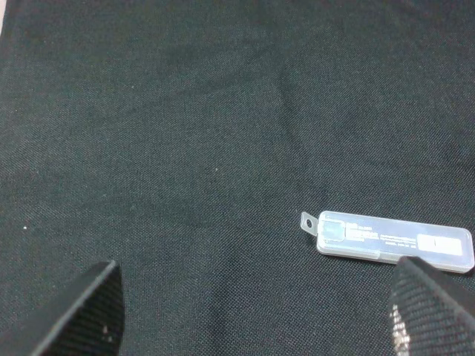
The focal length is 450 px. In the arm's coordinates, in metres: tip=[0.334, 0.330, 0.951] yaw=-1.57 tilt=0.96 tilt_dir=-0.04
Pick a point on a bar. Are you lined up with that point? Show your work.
Bar: pixel (394, 242)
Going straight down, the gripper lands: below the image
Gap right in the image: about 0.132 m
Gap up in the image: about 0.111 m
Image right, in the arm's axes = (cos(yaw), sin(yaw)) = (cos(-1.57), sin(-1.57)) = (0.001, -1.000)
Image up, in the arm's axes = (-sin(yaw), cos(yaw)) = (1.000, 0.001)
Move = gap right * image right + gap up * image up = 0.132 * (0.001, -1.000) + 0.111 * (1.000, 0.001) = (0.111, -0.132) m
Goal = tip + move = (0.334, 0.330) + (0.111, -0.132) = (0.445, 0.198) m
Length of the move = sqrt(0.111^2 + (-0.132)^2) = 0.172 m
Lined up (within 0.02 m)? 0.172 >= 0.02, so no
